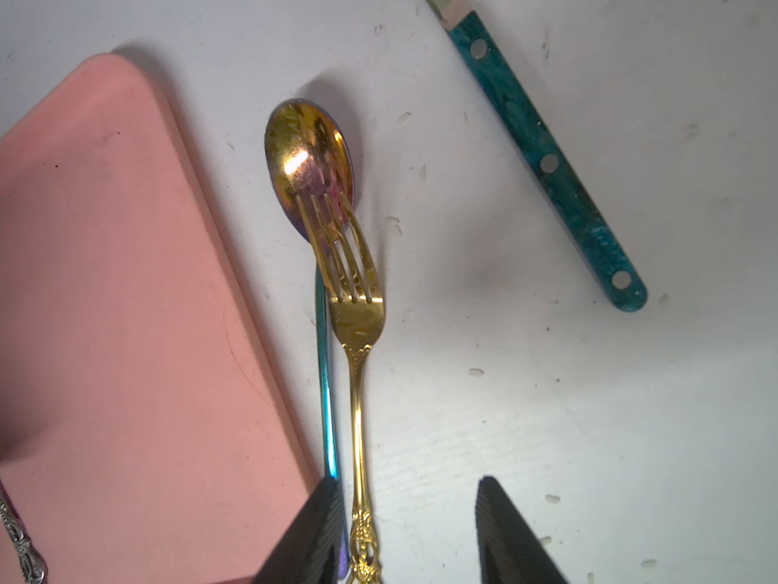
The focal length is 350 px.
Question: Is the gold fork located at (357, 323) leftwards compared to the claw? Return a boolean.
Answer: True

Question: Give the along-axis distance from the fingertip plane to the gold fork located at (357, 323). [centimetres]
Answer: Estimated 7.3 centimetres.

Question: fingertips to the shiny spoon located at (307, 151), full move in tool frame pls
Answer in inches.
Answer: Go 1.6 inches to the left, 2.9 inches up and 3.3 inches forward.

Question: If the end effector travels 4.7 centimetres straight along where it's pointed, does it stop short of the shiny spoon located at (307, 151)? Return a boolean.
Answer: True

